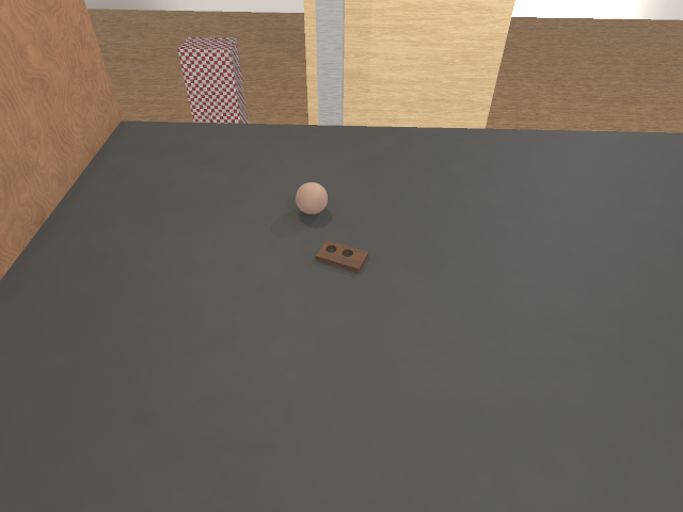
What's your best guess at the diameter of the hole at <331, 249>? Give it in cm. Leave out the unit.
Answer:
2
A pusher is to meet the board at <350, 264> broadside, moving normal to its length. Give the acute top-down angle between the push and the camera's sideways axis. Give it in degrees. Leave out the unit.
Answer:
68
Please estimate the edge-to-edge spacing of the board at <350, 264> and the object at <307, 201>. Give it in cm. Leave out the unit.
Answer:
7
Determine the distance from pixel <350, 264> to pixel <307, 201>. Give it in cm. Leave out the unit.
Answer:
15
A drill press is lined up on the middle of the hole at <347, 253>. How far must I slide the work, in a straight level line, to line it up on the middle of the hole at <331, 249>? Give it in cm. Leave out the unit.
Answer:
3
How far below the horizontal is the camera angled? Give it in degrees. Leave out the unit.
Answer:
43
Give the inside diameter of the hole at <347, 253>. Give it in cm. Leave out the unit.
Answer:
2
